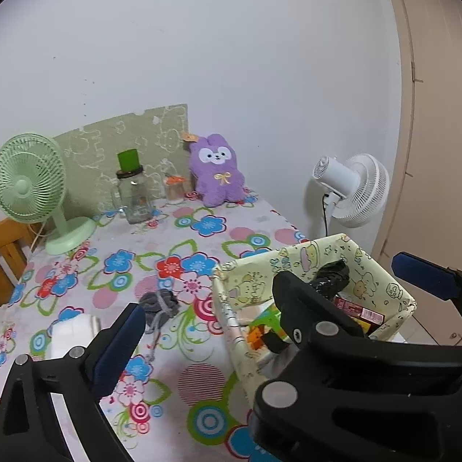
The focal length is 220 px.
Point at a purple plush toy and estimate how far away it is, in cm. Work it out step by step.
Location: (212, 161)
Edge pixels: (195, 176), (236, 164)
Span in the image = √((236 - 195)² + (176 - 164)²) = 43 px
Real span ≈ 11.9 cm
Depth = focal length · real span / span in the image = 220 · 11.9 / 43 = 60.9 cm
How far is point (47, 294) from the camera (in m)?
0.342
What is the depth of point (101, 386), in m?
0.062
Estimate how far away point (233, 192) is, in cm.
59.6
